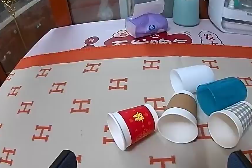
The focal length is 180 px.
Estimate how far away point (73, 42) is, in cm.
62.7
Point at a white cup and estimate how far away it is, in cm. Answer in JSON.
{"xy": [191, 77], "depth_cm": 37.9}
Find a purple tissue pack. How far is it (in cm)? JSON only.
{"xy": [147, 24], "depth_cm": 59.9}
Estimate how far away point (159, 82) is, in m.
0.448
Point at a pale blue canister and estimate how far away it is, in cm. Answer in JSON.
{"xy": [185, 8], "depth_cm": 62.8}
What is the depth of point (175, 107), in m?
0.307
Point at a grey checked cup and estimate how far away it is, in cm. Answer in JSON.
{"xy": [231, 123], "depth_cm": 29.2}
